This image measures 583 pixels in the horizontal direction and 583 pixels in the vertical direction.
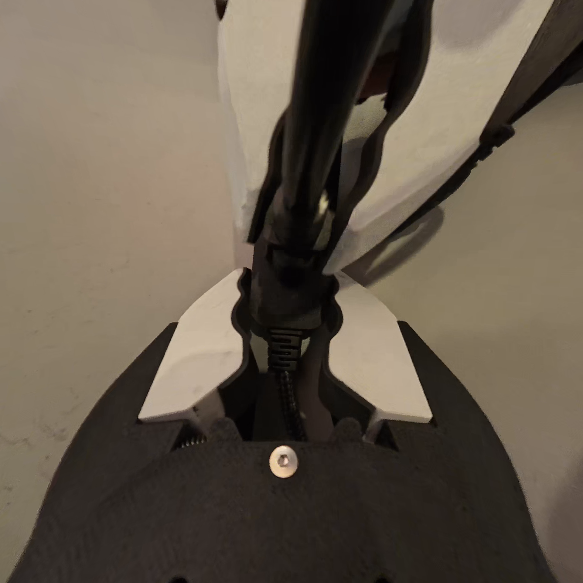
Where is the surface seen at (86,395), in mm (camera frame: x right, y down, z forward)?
(-111, 57, 132)

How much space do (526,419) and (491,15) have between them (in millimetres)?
170

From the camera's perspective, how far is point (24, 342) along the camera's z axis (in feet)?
0.453

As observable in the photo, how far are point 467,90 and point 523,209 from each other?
0.140 meters

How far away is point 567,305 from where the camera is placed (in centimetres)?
14.2

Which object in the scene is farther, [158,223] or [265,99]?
[158,223]

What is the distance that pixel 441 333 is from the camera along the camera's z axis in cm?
13.9

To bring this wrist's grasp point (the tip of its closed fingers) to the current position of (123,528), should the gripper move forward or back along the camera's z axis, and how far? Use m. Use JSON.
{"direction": "back", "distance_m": 0.102}

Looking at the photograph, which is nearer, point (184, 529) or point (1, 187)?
point (184, 529)

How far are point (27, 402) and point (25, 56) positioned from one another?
245 mm

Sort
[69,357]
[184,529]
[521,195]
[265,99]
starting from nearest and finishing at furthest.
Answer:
1. [184,529]
2. [265,99]
3. [69,357]
4. [521,195]

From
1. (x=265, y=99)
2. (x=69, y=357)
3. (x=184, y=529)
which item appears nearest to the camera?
(x=184, y=529)

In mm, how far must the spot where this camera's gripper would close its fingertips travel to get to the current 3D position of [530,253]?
147

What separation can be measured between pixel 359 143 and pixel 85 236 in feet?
0.612

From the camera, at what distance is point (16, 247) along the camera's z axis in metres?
0.150

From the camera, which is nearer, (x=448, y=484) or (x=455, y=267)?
(x=448, y=484)

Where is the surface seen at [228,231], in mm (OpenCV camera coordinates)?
(-39, -37, 153)

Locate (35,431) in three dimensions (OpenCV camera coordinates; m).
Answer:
(-0.135, 0.074, 0.129)

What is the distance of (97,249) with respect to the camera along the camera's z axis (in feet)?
0.492

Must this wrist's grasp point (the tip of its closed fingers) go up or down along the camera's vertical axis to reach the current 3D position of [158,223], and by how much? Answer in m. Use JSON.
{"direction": "up", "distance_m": 0.034}

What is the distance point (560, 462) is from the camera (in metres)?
0.125

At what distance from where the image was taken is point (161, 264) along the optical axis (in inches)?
5.82

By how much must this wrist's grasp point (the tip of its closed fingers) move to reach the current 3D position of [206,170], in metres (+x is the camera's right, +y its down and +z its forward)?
(-0.055, -0.071, 0.017)

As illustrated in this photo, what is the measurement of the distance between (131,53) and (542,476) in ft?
1.214

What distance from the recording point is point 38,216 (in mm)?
154

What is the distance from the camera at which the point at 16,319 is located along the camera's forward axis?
0.141 m
